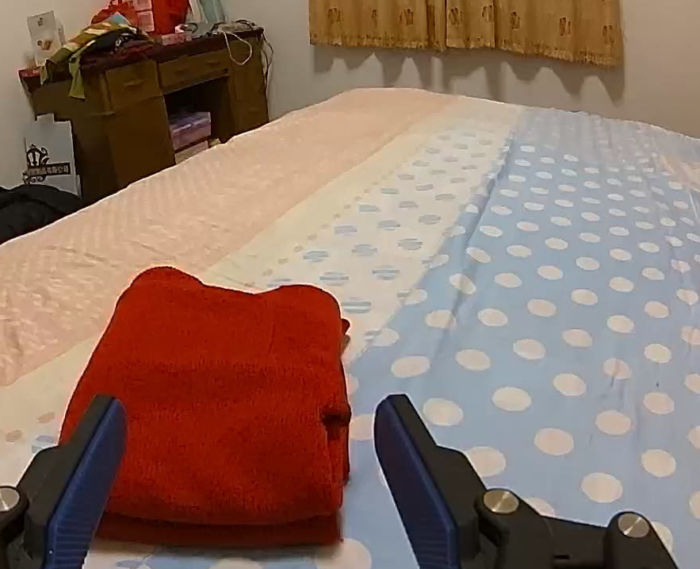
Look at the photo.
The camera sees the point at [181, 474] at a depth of 234 mm.
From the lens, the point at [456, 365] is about 407 mm away.
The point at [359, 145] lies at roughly 934 mm from the camera.
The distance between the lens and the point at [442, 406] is 364 mm.
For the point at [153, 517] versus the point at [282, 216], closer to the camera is the point at [153, 517].
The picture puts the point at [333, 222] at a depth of 643 mm.
